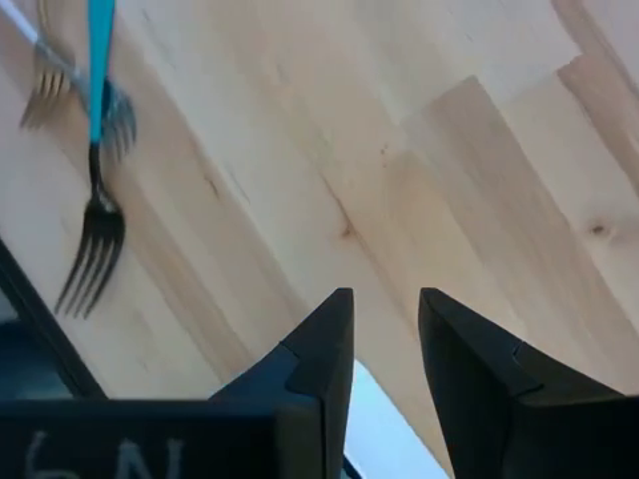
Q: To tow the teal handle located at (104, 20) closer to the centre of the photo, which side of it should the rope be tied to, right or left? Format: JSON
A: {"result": "right"}
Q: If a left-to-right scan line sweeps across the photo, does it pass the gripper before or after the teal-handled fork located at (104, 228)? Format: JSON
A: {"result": "after"}
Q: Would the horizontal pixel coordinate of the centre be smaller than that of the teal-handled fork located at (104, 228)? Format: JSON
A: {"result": "no"}
